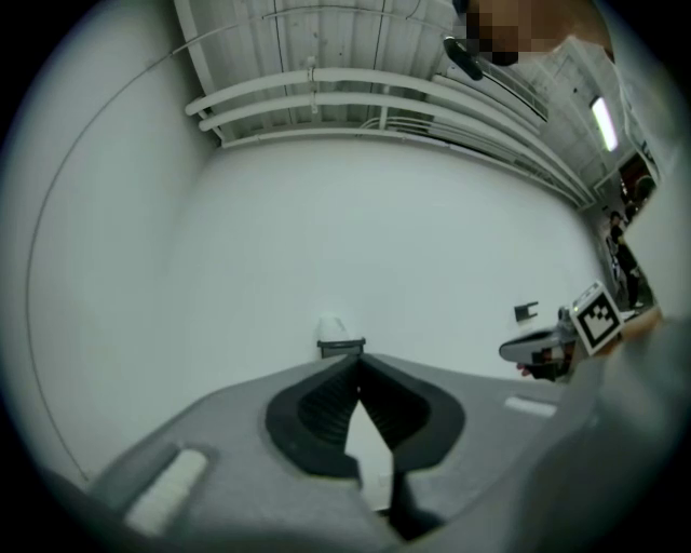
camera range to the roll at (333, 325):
70.8 centimetres
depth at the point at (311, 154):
111.6 centimetres
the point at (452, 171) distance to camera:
120.2 centimetres
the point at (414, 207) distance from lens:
100.1 centimetres
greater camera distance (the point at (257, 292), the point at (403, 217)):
the point at (403, 217)
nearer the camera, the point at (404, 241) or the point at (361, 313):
the point at (361, 313)
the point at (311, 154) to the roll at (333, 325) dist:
128.3 centimetres
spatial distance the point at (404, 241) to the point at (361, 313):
48.4 centimetres
